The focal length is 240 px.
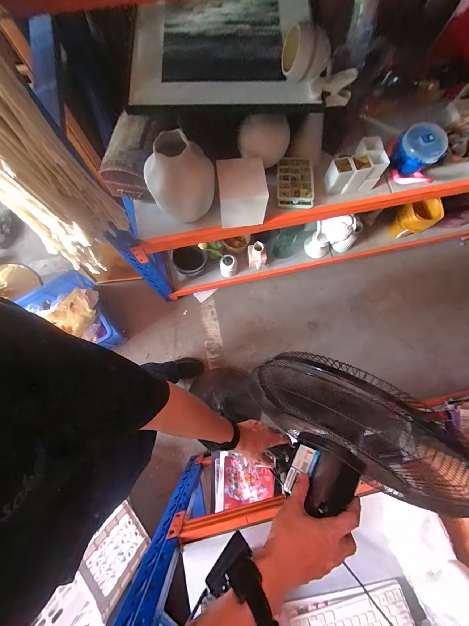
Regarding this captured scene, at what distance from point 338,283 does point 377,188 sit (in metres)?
0.60

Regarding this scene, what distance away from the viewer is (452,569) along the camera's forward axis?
512mm

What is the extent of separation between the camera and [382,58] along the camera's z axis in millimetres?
723

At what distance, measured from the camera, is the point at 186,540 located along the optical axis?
24.67 inches

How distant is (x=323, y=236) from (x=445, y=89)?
615 millimetres

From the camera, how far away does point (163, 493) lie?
1.18 m

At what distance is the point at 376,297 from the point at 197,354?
106.8 centimetres

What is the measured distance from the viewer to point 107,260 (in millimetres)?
1264

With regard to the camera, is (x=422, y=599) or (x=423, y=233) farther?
(x=423, y=233)

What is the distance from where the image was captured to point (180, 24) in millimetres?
616

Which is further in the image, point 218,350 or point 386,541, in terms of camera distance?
point 218,350

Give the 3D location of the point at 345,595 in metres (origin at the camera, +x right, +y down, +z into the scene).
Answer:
(0.269, 0.682, 0.588)

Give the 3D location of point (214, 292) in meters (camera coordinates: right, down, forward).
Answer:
(-0.117, -0.117, 1.412)

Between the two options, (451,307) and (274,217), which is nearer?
(274,217)

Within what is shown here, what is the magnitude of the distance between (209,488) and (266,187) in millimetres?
1193

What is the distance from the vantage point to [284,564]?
0.32 meters

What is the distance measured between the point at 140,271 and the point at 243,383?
74.7cm

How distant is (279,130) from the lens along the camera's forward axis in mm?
670

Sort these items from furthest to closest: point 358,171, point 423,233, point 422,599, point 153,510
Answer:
point 423,233, point 153,510, point 358,171, point 422,599

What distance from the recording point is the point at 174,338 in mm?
1381

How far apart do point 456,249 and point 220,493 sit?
182.3cm

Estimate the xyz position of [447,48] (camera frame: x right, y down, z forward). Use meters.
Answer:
(0.688, -0.851, 0.784)

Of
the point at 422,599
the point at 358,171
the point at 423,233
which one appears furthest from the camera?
the point at 423,233
